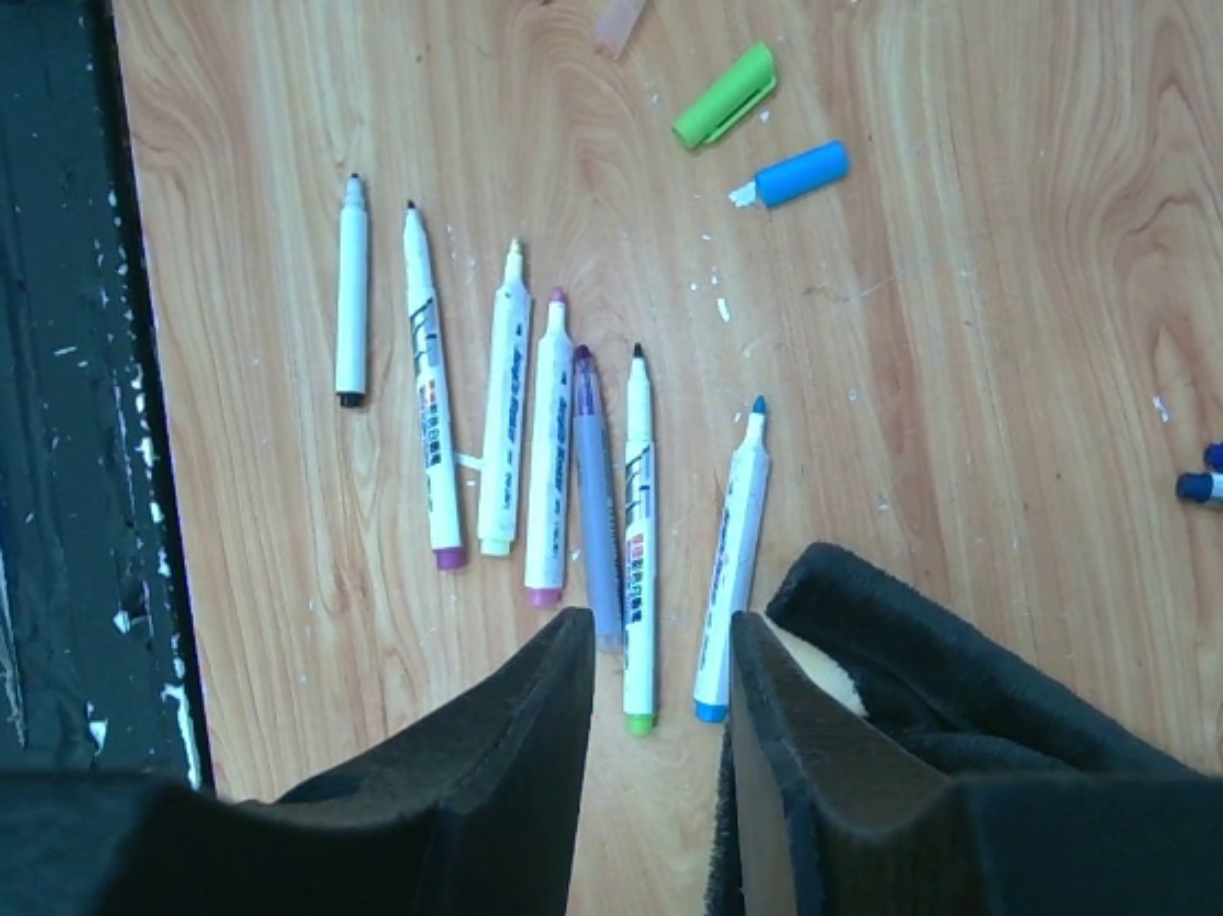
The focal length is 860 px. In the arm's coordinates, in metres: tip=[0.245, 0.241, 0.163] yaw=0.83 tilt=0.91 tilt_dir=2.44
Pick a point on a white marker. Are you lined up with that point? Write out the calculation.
White marker: at (738, 537)
Spot straight below the gripper: (701, 596)
Error right in the image ~ 0.013 m
Error up in the image ~ 0.020 m
Image right, in the arm's axes = (cos(yaw), sin(yaw)) = (cos(0.83), sin(0.83)) = (0.675, 0.738)
Image up, in the arm's axes = (-sin(yaw), cos(yaw)) = (-0.738, 0.675)
Move = error right * image right + error up * image up = 0.013 * (0.675, 0.738) + 0.020 * (-0.738, 0.675) = (-0.006, 0.023) m
Target = tip + move = (0.245, 0.241) + (-0.006, 0.023) = (0.239, 0.264) m
Distance to move = sqrt((-0.006)**2 + 0.023**2) = 0.024 m
Lined up (within 0.02 m)? 0.024 >= 0.02, so no
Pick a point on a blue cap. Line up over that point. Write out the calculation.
Blue cap: at (793, 176)
Spot straight below the gripper: (701, 596)
Error right in the image ~ 0.032 m
Error up in the image ~ 0.143 m
Image right, in the arm's axes = (cos(yaw), sin(yaw)) = (cos(0.83), sin(0.83)) = (0.675, 0.738)
Image up, in the arm's axes = (-sin(yaw), cos(yaw)) = (-0.738, 0.675)
Move = error right * image right + error up * image up = 0.032 * (0.675, 0.738) + 0.143 * (-0.738, 0.675) = (-0.084, 0.120) m
Target = tip + move = (0.245, 0.241) + (-0.084, 0.120) = (0.161, 0.361) m
Distance to move = sqrt((-0.084)**2 + 0.120**2) = 0.146 m
Already lined up (within 0.02 m)? 0.146 >= 0.02, so no
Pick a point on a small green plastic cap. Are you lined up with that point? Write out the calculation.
Small green plastic cap: at (749, 82)
Spot straight below the gripper: (701, 596)
Error right in the image ~ 0.017 m
Error up in the image ~ 0.177 m
Image right, in the arm's axes = (cos(yaw), sin(yaw)) = (cos(0.83), sin(0.83)) = (0.675, 0.738)
Image up, in the arm's axes = (-sin(yaw), cos(yaw)) = (-0.738, 0.675)
Move = error right * image right + error up * image up = 0.017 * (0.675, 0.738) + 0.177 * (-0.738, 0.675) = (-0.119, 0.132) m
Target = tip + move = (0.245, 0.241) + (-0.119, 0.132) = (0.126, 0.373) m
Distance to move = sqrt((-0.119)**2 + 0.132**2) = 0.178 m
Lined up (within 0.02 m)? 0.178 >= 0.02, so no
